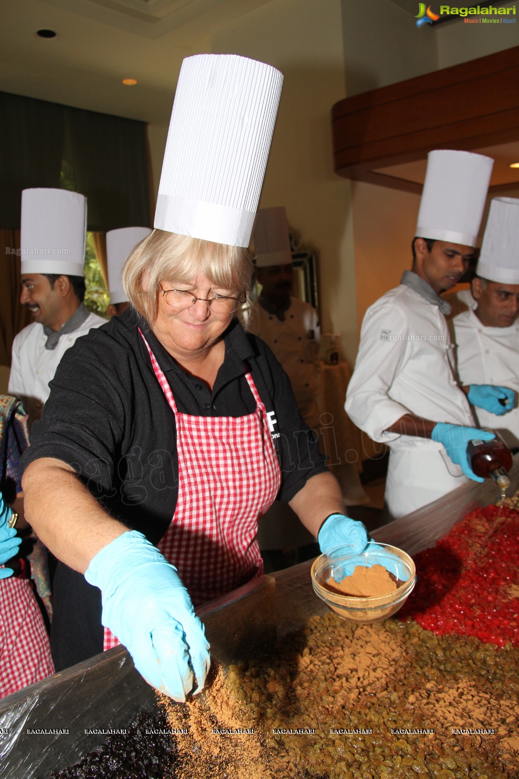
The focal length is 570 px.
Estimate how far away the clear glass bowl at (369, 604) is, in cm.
98.9
